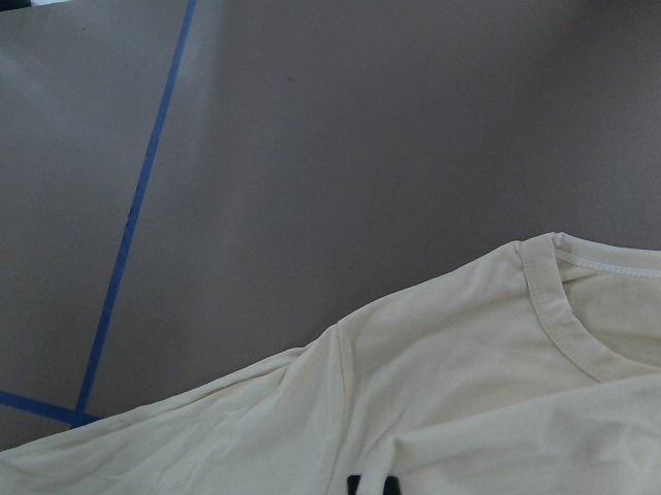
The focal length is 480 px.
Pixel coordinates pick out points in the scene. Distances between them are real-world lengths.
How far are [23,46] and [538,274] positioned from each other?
56.6cm

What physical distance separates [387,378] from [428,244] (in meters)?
0.089

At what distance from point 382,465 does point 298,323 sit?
4.07 inches

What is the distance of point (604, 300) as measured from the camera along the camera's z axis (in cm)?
26.8

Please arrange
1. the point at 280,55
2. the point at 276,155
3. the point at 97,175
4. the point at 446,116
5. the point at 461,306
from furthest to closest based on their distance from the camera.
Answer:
the point at 97,175 → the point at 280,55 → the point at 276,155 → the point at 446,116 → the point at 461,306

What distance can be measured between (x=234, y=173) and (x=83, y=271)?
6.11 inches

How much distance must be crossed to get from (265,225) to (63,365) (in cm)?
20.0

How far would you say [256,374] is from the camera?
322 mm

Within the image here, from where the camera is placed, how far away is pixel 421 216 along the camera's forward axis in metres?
0.317

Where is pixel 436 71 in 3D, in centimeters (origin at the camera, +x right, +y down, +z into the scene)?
(7.5, -12.5, 34.2)

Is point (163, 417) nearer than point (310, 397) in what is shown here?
No

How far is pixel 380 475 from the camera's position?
0.882 feet

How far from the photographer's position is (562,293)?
0.895 feet

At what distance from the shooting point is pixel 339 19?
384 mm

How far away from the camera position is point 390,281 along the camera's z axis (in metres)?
0.312

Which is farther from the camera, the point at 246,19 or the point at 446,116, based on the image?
the point at 246,19

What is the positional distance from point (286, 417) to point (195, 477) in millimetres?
77

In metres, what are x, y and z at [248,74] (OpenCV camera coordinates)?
(-0.070, -0.144, 0.400)

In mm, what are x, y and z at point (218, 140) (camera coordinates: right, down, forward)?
(-93, -86, 390)

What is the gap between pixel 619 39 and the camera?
0.305 m

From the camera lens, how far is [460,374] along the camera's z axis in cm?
27.8

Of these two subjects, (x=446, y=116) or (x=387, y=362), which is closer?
(x=387, y=362)

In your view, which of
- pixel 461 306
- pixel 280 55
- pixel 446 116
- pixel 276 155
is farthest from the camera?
pixel 280 55
